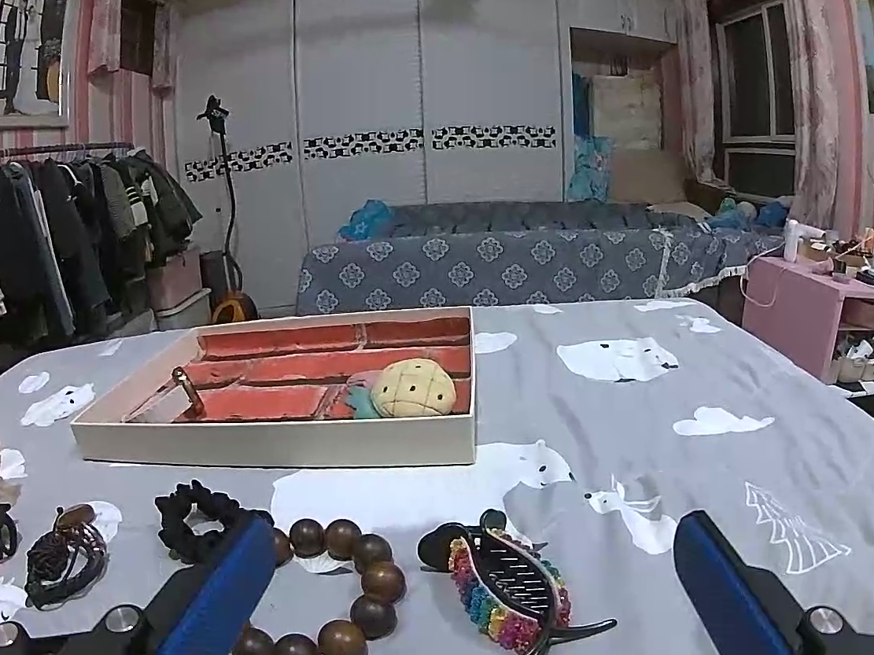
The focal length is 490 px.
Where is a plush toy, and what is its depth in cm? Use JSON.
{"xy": [411, 388], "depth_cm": 32.1}
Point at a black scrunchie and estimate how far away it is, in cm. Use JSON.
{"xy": [193, 547], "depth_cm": 21.4}
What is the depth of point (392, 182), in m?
3.280
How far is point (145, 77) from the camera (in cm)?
239.6
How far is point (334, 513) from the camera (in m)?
0.261
